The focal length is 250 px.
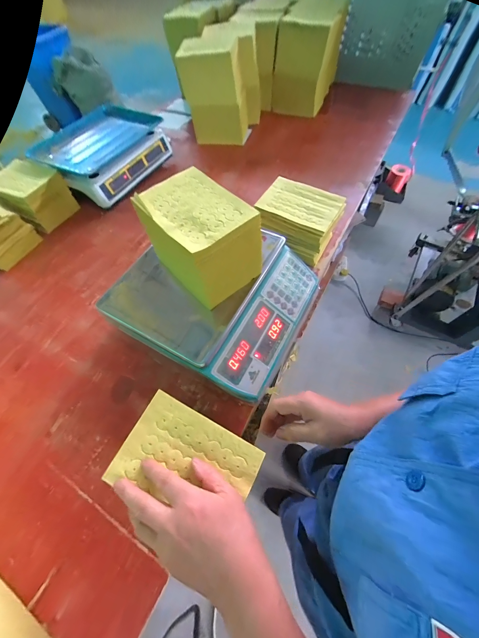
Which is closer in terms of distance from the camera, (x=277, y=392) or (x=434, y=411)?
(x=434, y=411)

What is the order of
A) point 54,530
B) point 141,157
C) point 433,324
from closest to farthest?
point 54,530, point 141,157, point 433,324

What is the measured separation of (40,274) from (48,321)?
146 mm

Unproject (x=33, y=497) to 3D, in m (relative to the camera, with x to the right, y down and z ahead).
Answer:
(-0.319, 0.276, 0.383)

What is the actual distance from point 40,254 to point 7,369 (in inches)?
11.95

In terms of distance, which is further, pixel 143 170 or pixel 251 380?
pixel 143 170

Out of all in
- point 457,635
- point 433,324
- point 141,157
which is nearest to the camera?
point 457,635

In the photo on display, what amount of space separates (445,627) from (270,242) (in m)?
0.465

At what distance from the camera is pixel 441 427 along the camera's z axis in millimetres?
206

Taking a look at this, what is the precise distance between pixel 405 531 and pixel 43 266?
0.790 metres

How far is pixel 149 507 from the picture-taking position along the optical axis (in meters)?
0.252

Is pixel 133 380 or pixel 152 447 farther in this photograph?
pixel 133 380

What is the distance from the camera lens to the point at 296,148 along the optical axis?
100.4 cm

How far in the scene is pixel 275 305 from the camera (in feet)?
1.498

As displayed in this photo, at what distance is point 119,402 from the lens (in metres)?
0.447

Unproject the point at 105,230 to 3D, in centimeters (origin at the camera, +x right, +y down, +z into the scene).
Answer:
(-35.9, -23.7, 66.2)

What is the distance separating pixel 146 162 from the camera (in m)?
0.720

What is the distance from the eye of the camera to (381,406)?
336mm

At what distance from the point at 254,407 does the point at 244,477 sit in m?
0.140

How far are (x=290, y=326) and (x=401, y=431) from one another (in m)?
0.248

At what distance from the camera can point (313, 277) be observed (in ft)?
1.667

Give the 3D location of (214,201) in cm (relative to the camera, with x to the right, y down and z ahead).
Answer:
(-3.6, -17.2, 36.0)

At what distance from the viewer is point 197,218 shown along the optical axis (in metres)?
0.345
